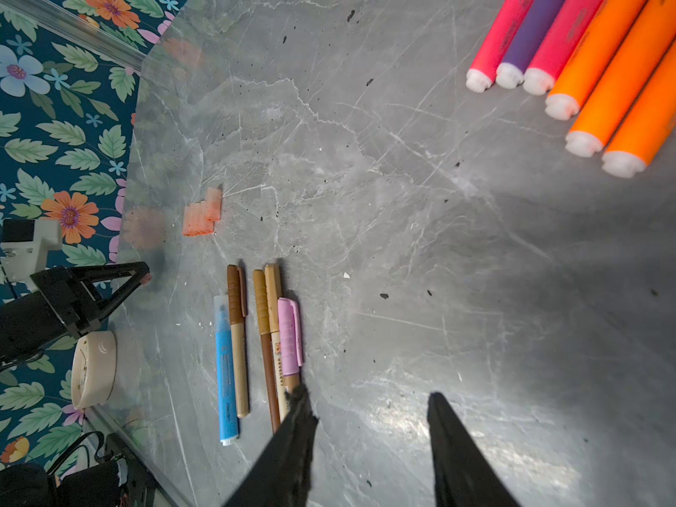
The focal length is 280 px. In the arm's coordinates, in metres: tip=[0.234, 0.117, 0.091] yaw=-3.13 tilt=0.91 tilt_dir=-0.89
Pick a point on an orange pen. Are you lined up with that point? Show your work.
Orange pen: at (623, 90)
Going straight down, the gripper lands at: (455, 370)
Error right in the image ~ 0.084 m
Error up in the image ~ 0.115 m
Image right, in the arm's axes = (cos(yaw), sin(yaw)) = (cos(-3.13), sin(-3.13)) = (-1.000, -0.012)
Image up, in the arm's axes = (-sin(yaw), cos(yaw)) = (0.012, -1.000)
Move = error right * image right + error up * image up = 0.084 * (-1.000, -0.012) + 0.115 * (0.012, -1.000) = (-0.083, -0.116) m
Target = tip + move = (0.234, 0.117) + (-0.083, -0.116) = (0.151, 0.001) m
Length of the move = sqrt((-0.083)**2 + (-0.116)**2) = 0.143 m
Lined up (within 0.02 m)? 0.143 >= 0.02, so no
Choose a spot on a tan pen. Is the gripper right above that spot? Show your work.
Tan pen: at (237, 294)
Going straight down, the gripper lands at: (455, 370)
Error right in the image ~ -0.218 m
Error up in the image ~ 0.044 m
Image right, in the arm's axes = (cos(yaw), sin(yaw)) = (cos(-3.13), sin(-3.13)) = (-1.000, -0.012)
Image up, in the arm's axes = (-sin(yaw), cos(yaw)) = (0.012, -1.000)
Move = error right * image right + error up * image up = -0.218 * (-1.000, -0.012) + 0.044 * (0.012, -1.000) = (0.219, -0.041) m
Target = tip + move = (0.234, 0.117) + (0.219, -0.041) = (0.453, 0.076) m
Length of the move = sqrt(0.219**2 + (-0.041)**2) = 0.223 m
Lined up (within 0.02 m)? 0.223 >= 0.02, so no
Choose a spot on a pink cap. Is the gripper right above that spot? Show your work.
Pink cap: at (288, 307)
Going straight down, the gripper lands at: (455, 370)
Error right in the image ~ -0.136 m
Error up in the image ~ 0.032 m
Image right, in the arm's axes = (cos(yaw), sin(yaw)) = (cos(-3.13), sin(-3.13)) = (-1.000, -0.012)
Image up, in the arm's axes = (-sin(yaw), cos(yaw)) = (0.012, -1.000)
Move = error right * image right + error up * image up = -0.136 * (-1.000, -0.012) + 0.032 * (0.012, -1.000) = (0.136, -0.030) m
Target = tip + move = (0.234, 0.117) + (0.136, -0.030) = (0.370, 0.087) m
Length of the move = sqrt(0.136**2 + (-0.030)**2) = 0.139 m
Lined up (within 0.02 m)? 0.139 >= 0.02, so no
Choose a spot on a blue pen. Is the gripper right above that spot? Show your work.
Blue pen: at (229, 423)
Going straight down, the gripper lands at: (455, 370)
Error right in the image ~ -0.216 m
Error up in the image ~ -0.069 m
Image right, in the arm's axes = (cos(yaw), sin(yaw)) = (cos(-3.13), sin(-3.13)) = (-1.000, -0.012)
Image up, in the arm's axes = (-sin(yaw), cos(yaw)) = (0.012, -1.000)
Move = error right * image right + error up * image up = -0.216 * (-1.000, -0.012) + (-0.069) * (0.012, -1.000) = (0.215, 0.072) m
Target = tip + move = (0.234, 0.117) + (0.215, 0.072) = (0.449, 0.189) m
Length of the move = sqrt(0.215**2 + 0.072**2) = 0.227 m
Lined up (within 0.02 m)? 0.227 >= 0.02, so no
